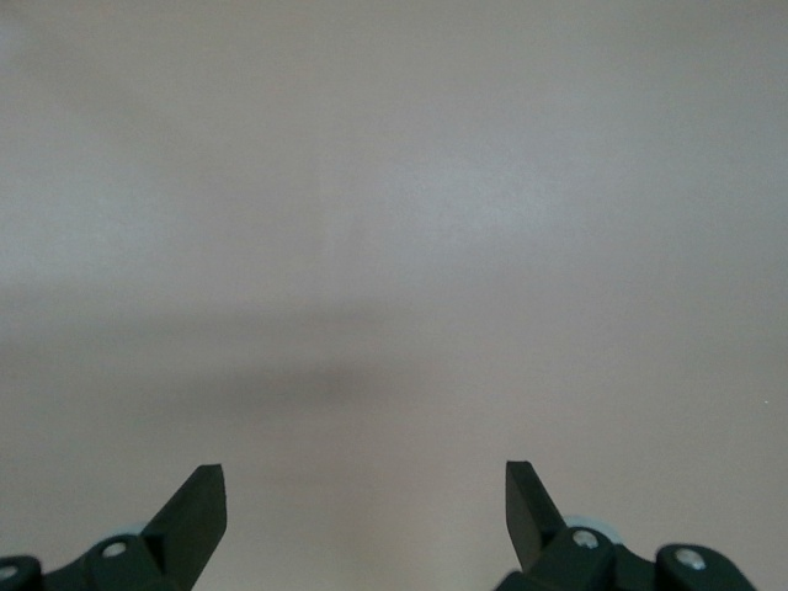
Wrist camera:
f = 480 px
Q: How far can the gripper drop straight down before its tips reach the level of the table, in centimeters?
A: 45.6
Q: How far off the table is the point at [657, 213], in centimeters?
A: 0.0
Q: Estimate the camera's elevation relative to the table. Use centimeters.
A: 61.2
